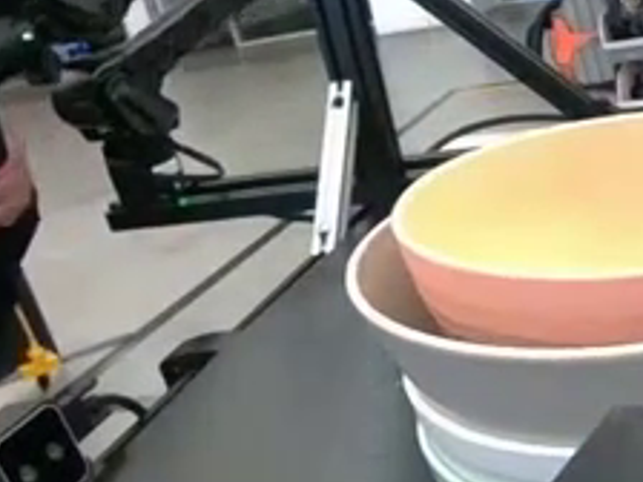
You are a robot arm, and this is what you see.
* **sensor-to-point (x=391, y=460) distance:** 42.3 cm
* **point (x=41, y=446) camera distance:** 46.1 cm
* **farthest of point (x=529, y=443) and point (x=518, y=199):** Point (x=518, y=199)
